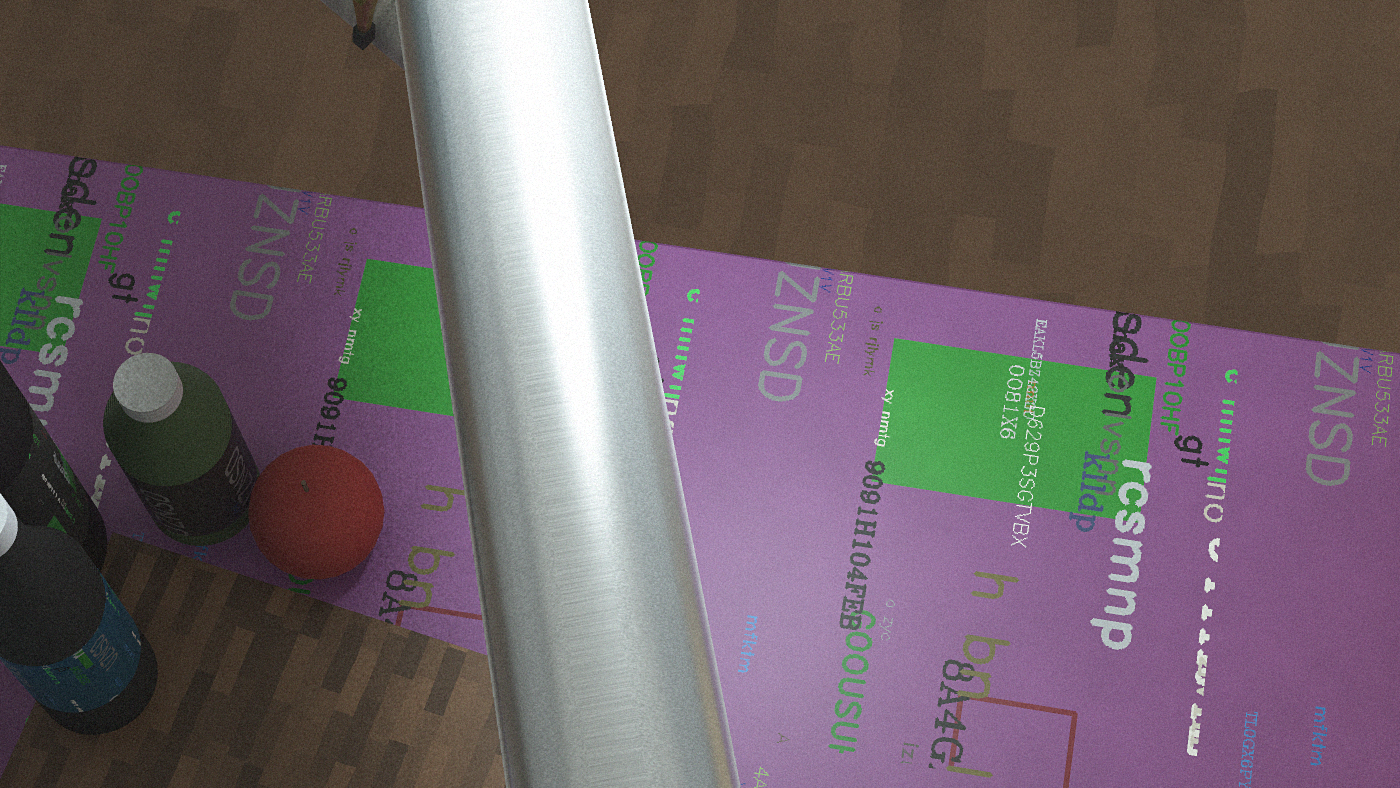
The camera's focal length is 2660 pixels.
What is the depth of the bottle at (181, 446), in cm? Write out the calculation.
True span ~ 5.7 cm
Opposite edges: (126, 474), (234, 420)
Span in pixels = sqrt((234 - 126)**2 + (474 - 420)**2) = 121 px
Depth = focal length * true span / span in pixels = 2660 * 5.7 / 121 = 125.3 cm
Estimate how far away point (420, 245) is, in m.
1.42
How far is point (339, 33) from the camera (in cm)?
231.5
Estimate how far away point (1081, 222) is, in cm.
222.8
